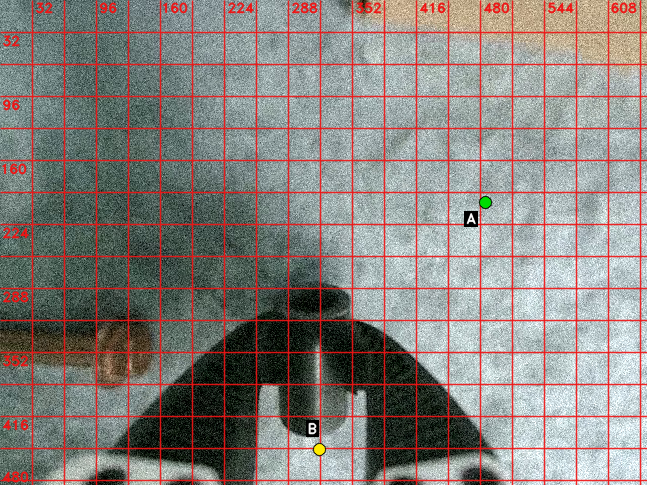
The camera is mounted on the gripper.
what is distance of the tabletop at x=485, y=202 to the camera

13.1 cm.

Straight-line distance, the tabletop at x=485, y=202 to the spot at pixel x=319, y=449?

8.9 cm.

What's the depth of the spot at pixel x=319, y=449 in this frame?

13.9 cm.

